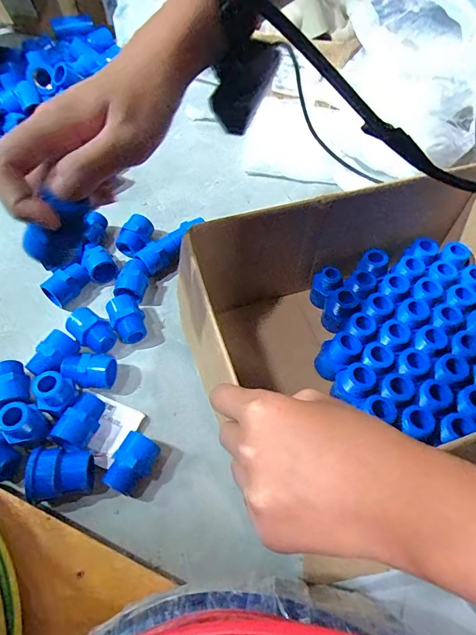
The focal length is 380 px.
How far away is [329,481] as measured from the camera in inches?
6.69

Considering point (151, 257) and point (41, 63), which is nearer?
point (151, 257)

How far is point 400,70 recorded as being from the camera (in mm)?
601

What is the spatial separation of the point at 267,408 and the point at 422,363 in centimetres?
21.0

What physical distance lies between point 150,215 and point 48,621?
0.408 meters

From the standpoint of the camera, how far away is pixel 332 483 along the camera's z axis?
0.556 feet

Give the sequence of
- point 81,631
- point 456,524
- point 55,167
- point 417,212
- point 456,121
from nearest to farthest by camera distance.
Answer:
point 456,524 < point 55,167 < point 81,631 < point 417,212 < point 456,121

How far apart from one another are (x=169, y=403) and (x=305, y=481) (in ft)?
0.696

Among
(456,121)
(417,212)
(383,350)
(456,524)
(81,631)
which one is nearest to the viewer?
(456,524)

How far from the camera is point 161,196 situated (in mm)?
500

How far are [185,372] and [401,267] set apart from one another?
24.5cm

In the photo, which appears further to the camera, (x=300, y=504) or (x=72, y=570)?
(x=72, y=570)

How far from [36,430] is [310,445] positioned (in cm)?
25.3

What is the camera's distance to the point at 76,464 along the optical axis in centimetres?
30.1

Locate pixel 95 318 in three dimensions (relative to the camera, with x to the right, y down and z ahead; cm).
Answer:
(-13.9, 0.1, 37.5)

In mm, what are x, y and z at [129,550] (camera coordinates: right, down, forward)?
(-82, 178, 292)

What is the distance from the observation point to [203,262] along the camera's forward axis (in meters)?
0.343

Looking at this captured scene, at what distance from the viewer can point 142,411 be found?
35.5cm

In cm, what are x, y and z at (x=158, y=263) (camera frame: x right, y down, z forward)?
(-8.7, -5.9, 42.0)

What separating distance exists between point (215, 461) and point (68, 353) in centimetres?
16.9

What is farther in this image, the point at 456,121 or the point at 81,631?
the point at 456,121

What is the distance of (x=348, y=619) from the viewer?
0.200 metres

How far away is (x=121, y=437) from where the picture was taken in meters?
0.342
